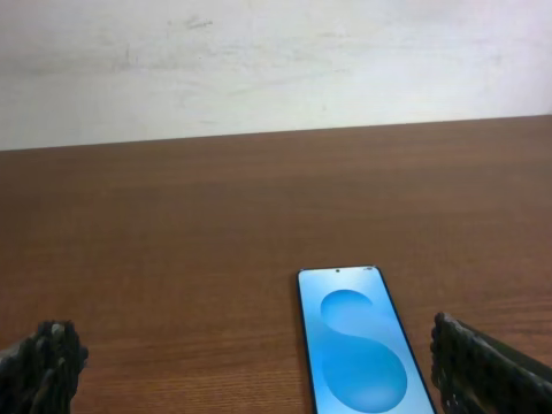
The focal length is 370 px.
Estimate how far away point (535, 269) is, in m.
0.343
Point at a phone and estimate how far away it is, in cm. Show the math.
Pixel: (365, 369)
Edges: (307, 350), (405, 337)
Apparent size = √((405 - 307)² + (350 - 337)²) = 99 px
Actual size ≈ 7.7 cm
Depth = focal length · actual size / apparent size = 370 · 7.7 / 99 = 28.8 cm
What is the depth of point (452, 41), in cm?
55.9
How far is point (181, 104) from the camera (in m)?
0.600
